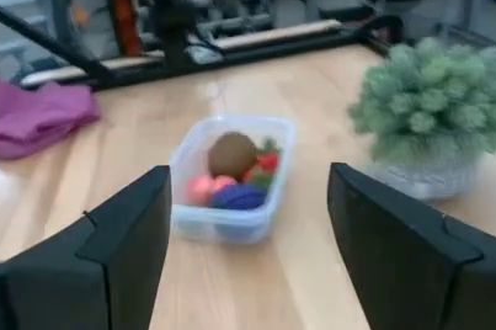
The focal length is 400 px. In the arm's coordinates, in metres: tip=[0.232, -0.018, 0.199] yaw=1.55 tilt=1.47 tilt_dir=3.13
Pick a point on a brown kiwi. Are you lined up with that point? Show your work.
Brown kiwi: pixel (234, 149)
Where the gripper would land if it went straight down: below the picture
Error right in the picture ≈ -0.011 m
Error up in the picture ≈ 0.286 m
Picture right, in the arm's axes = (cos(yaw), sin(yaw)) = (cos(1.55), sin(1.55)) = (0.021, 1.000)
Picture up, in the arm's axes = (-sin(yaw), cos(yaw)) = (-1.000, 0.021)
Move = error right × picture right + error up × picture up = -0.011 × (0.021, 1.000) + 0.286 × (-1.000, 0.021) = (-0.286, -0.005) m
New position = tip + move = (0.232, -0.018) + (-0.286, -0.005) = (-0.054, -0.023) m
Length of the move = √((-0.286)² + (-0.005)²) = 0.286 m
Lined up (within 0.02 m)? 0.286 ≥ 0.02, so no
